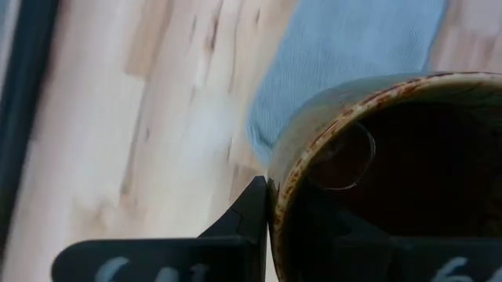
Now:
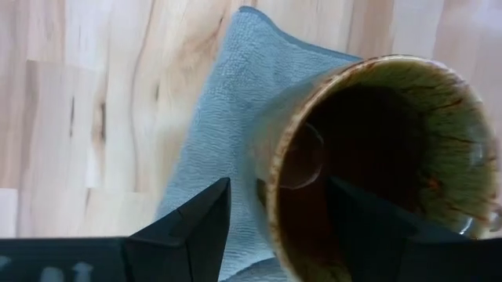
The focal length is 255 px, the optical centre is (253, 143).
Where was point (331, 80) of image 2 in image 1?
moved
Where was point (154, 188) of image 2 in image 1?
[244, 91]
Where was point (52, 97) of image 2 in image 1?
[182, 12]
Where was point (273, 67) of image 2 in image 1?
out of view
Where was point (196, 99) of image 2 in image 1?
[287, 24]
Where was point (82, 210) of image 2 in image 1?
[187, 102]
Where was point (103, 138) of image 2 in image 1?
[212, 46]
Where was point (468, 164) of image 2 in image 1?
out of view
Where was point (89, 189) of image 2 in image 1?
[194, 87]
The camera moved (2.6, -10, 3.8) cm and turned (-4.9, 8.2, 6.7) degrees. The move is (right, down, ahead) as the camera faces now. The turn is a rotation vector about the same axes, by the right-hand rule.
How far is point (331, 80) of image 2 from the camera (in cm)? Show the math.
Same point in image 1: it moved, so can't triangulate
Depth by eye ≈ 8.2 cm
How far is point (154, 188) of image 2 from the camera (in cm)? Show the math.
Same point in image 1: (244, 91)
Lens distortion: small
With the camera's turn undone = (244, 91) rotated by (4.9, -8.2, -6.7) degrees = (199, 70)
Disparity in y = 70 − 188 = -118 px
Pixels from centre = 70 − 143 = -73 px
Depth = (focal length × move down − pixels from centre × move ahead) / disparity = (255 × (-10) − (-73) × 3.8) / (-118) = (-2550 − (-277.4)) / (-118) = -2272.6 / (-118) = 19.3 cm
